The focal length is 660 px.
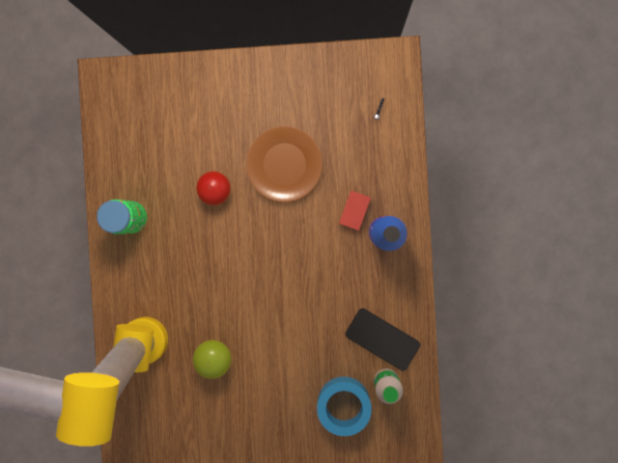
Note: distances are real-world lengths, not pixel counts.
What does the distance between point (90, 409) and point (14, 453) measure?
1.710 meters

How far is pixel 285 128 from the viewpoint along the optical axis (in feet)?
4.588

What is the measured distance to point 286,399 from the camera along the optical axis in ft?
4.661

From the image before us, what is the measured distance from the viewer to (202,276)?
4.673 ft

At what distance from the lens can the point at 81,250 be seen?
2.319m

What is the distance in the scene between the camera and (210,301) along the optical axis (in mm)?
1425

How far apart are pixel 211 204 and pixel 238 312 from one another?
0.788 feet

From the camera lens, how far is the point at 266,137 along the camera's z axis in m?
1.402

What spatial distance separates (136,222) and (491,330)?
138.0 cm

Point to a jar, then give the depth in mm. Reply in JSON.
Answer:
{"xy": [122, 216], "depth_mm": 1304}

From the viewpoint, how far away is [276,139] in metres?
1.404

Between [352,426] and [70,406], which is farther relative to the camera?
[352,426]

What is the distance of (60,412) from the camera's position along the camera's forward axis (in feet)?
2.994

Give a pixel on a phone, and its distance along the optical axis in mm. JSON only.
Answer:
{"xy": [382, 339], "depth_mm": 1402}

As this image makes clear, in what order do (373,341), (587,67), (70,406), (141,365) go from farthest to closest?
(587,67) → (373,341) → (141,365) → (70,406)

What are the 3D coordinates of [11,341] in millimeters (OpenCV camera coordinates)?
(-1051, 390, 2334)

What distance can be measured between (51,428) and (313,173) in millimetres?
1543

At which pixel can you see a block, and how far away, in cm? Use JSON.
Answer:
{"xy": [354, 210], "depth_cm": 138.6}

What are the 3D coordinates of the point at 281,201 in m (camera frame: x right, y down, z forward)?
(-0.058, -0.064, 1.400)

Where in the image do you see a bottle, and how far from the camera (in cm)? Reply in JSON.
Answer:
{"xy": [387, 232], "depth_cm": 121.7}

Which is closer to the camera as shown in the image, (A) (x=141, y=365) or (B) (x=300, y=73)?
(A) (x=141, y=365)
